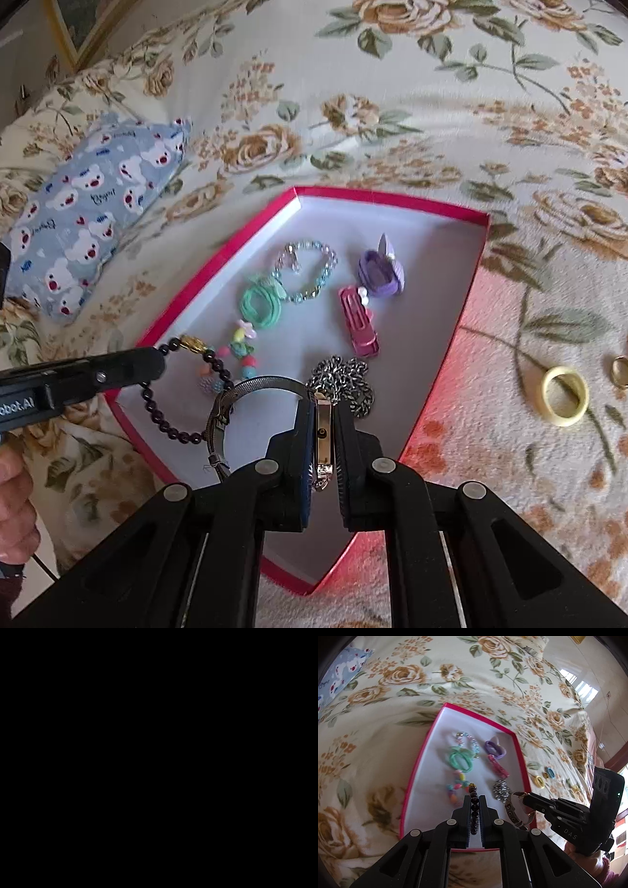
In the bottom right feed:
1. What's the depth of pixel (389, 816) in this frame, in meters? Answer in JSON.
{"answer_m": 0.121}
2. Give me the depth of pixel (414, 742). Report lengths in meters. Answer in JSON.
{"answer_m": 0.192}
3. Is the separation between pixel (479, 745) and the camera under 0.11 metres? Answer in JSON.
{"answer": false}
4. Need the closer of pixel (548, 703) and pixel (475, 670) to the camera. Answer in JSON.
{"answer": "pixel (475, 670)"}
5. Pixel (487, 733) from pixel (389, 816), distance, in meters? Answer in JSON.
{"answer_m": 0.277}
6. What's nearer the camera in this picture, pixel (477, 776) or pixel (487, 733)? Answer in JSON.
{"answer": "pixel (477, 776)"}
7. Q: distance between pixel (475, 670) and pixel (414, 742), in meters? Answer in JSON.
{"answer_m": 0.420}
